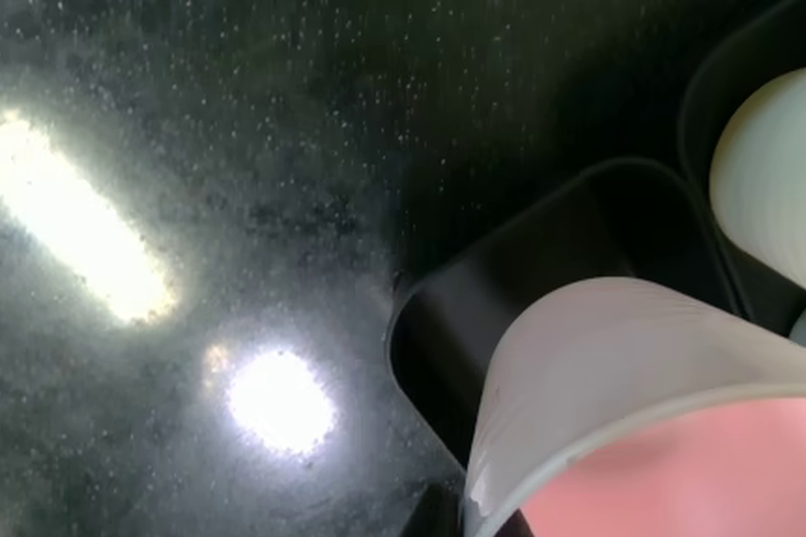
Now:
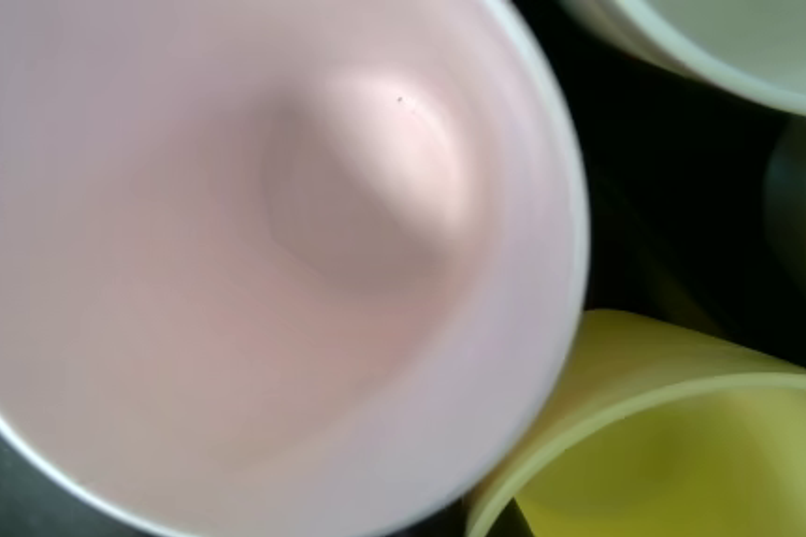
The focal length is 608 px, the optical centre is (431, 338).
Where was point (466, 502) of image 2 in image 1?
on the gripper
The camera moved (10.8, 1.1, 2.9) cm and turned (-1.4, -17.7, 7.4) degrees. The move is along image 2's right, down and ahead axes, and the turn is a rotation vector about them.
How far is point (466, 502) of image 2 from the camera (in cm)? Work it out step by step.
Same point in image 1: it moves with the camera, so can't triangulate
Estimated depth ≈ 8.8 cm
